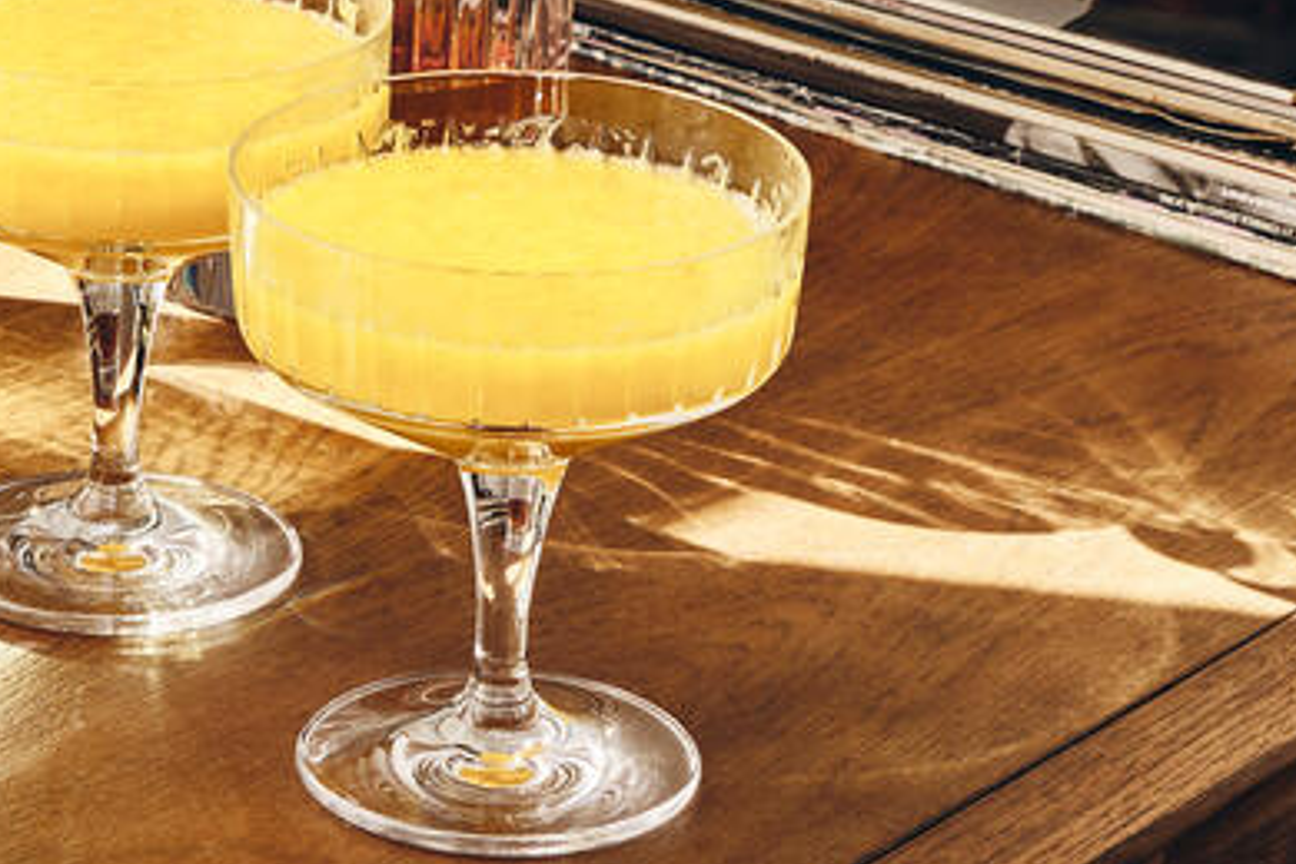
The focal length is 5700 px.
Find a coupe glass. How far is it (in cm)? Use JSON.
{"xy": [506, 380], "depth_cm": 103.5}
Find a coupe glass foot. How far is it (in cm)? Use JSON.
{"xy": [496, 772], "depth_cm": 107.8}
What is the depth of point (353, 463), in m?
1.22
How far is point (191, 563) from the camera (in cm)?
115.8
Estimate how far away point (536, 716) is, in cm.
109.3
